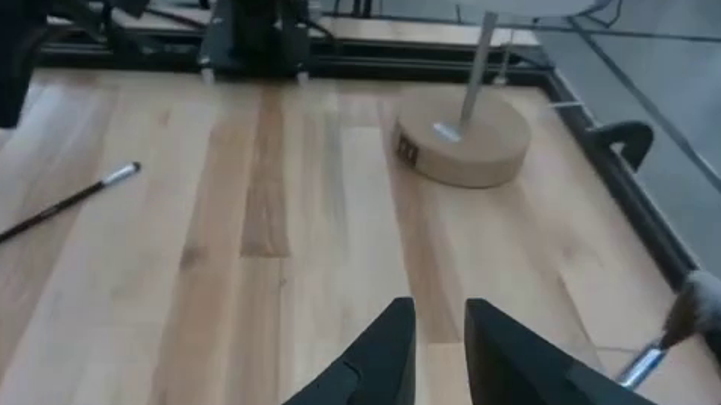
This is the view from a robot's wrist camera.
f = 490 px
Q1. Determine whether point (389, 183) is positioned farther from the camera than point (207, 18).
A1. no

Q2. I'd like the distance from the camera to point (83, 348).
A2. about 323 mm

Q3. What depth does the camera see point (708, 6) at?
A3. about 3605 mm

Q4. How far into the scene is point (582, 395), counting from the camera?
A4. about 60 mm

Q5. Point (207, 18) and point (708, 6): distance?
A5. about 4248 mm

